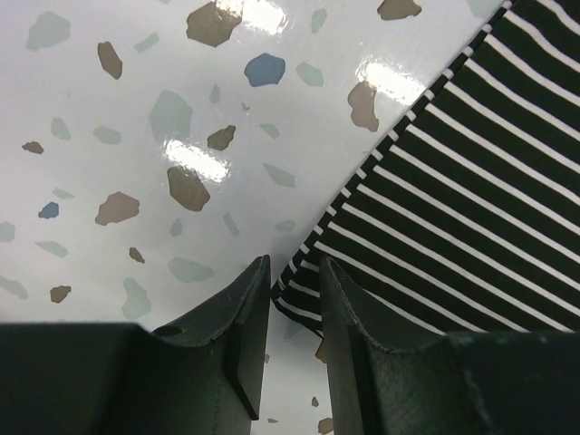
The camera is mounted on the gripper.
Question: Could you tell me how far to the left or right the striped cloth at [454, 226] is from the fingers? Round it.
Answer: 7 centimeters to the right

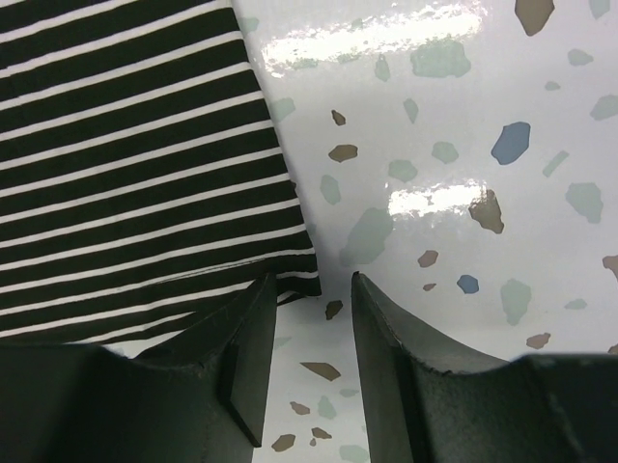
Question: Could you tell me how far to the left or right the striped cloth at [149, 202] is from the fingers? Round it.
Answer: 6 centimeters to the left

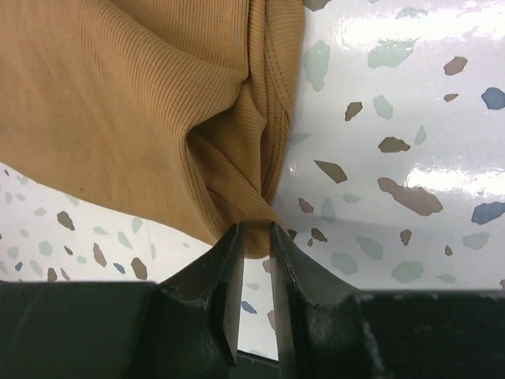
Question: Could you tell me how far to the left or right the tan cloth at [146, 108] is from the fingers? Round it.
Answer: 5 centimeters to the left

